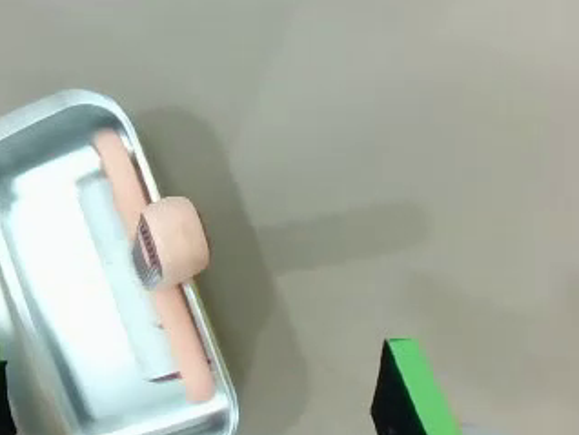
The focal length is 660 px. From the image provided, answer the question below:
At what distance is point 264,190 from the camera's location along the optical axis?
0.344m

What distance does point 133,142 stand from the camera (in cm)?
29.4

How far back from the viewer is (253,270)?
344mm

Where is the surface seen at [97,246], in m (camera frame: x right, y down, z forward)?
(-0.106, 0.017, 0.352)

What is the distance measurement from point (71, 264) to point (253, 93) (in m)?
0.139

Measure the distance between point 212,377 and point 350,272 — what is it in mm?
93

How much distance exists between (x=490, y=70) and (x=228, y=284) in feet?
0.590

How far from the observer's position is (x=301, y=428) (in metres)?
0.339

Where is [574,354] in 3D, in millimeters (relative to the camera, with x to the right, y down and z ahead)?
(153, 73, 324)

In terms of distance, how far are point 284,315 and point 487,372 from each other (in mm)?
111

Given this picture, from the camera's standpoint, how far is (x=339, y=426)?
1.105 ft

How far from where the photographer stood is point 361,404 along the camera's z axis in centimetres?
33.6

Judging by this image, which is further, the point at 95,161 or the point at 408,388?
the point at 95,161

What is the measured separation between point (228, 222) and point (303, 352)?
0.258 ft

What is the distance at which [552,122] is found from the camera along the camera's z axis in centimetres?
32.9

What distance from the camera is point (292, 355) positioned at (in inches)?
13.41

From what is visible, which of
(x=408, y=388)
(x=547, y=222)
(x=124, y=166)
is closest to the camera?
(x=408, y=388)

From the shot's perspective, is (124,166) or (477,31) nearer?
(124,166)

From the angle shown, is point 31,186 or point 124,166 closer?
point 124,166

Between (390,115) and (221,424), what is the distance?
17.7 centimetres

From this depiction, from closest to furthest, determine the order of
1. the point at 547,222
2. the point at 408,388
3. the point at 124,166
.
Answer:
the point at 408,388 < the point at 124,166 < the point at 547,222

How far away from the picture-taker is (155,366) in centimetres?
34.6

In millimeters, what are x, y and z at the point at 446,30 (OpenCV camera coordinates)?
(86, -99, 336)
